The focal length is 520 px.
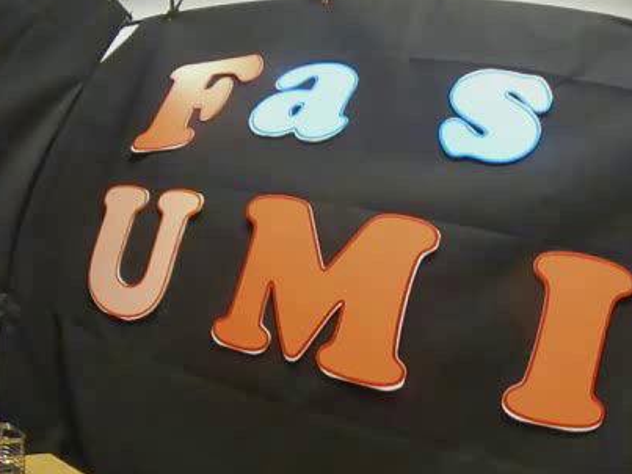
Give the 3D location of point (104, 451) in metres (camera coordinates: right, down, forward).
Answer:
(-0.464, 0.448, 0.883)

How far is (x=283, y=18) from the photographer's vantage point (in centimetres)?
121.6

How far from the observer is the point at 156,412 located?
860 millimetres

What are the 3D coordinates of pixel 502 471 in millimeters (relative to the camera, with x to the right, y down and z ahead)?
(256, 382, 616)

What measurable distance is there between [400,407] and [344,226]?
13.24 inches

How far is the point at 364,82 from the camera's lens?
971 millimetres

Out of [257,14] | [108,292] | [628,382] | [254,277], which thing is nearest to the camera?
[628,382]

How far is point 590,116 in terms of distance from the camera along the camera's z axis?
0.79 m

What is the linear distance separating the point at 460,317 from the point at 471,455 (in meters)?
0.24

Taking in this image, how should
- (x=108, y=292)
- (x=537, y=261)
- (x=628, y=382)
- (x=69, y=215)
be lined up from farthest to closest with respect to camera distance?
(x=69, y=215) > (x=108, y=292) > (x=537, y=261) > (x=628, y=382)

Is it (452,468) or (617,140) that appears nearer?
(452,468)

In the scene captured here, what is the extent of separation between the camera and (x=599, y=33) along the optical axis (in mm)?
898

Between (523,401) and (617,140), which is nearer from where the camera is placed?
(523,401)

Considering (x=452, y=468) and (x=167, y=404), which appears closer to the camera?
(x=452, y=468)

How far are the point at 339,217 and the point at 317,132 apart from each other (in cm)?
21.4

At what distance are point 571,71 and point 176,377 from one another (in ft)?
3.21

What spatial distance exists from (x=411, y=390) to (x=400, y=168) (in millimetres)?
410

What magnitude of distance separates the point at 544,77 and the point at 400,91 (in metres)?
0.28

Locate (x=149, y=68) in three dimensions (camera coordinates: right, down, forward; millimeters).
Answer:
(-482, -530, 1268)

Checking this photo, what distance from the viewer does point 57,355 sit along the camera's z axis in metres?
1.00

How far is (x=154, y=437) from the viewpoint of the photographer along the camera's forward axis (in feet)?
2.78

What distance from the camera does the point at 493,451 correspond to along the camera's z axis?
2.071ft

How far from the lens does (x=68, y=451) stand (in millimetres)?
932
